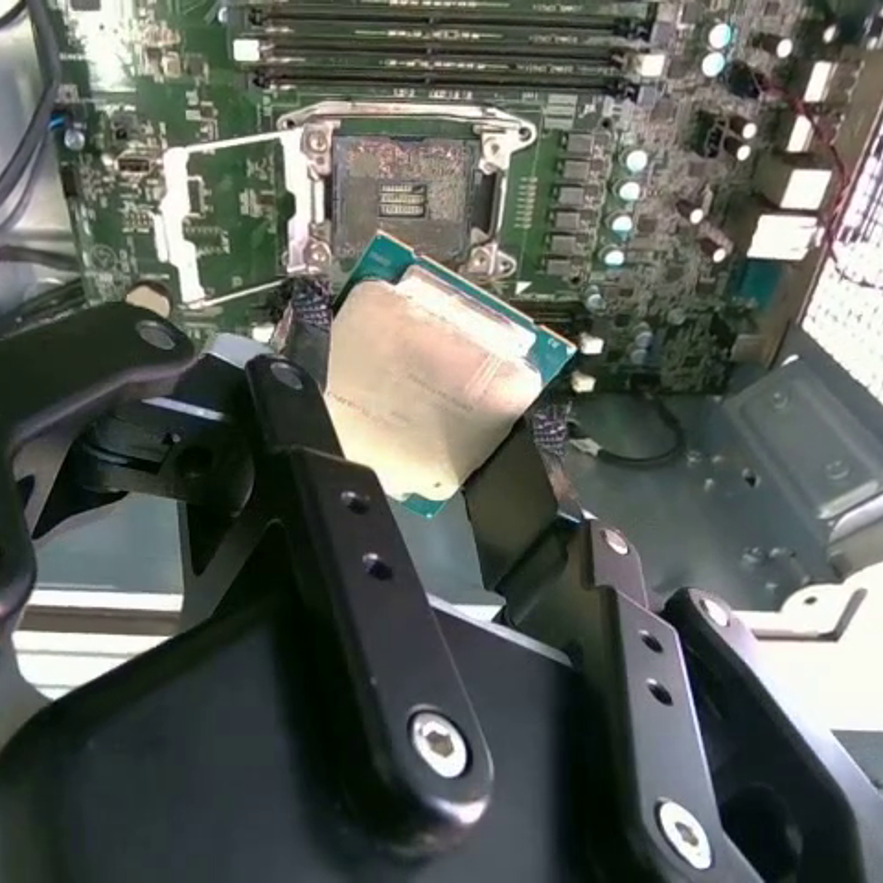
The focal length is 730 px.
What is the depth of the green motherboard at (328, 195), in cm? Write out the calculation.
Real span ≈ 28.4 cm
Edges: (68, 195), (751, 195)
Apparent span = 751 - 68 = 683 px
Depth = focal length * real span / apparent span = 730 * 28.4 / 683 = 30.4 cm
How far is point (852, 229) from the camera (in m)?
0.26
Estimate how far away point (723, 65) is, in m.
0.27
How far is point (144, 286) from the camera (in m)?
0.33
